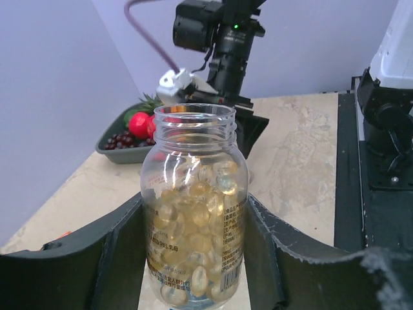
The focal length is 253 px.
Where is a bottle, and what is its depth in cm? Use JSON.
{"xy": [193, 193], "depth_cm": 10.2}
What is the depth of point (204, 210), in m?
0.10
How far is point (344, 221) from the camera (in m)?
0.39
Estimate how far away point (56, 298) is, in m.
0.06
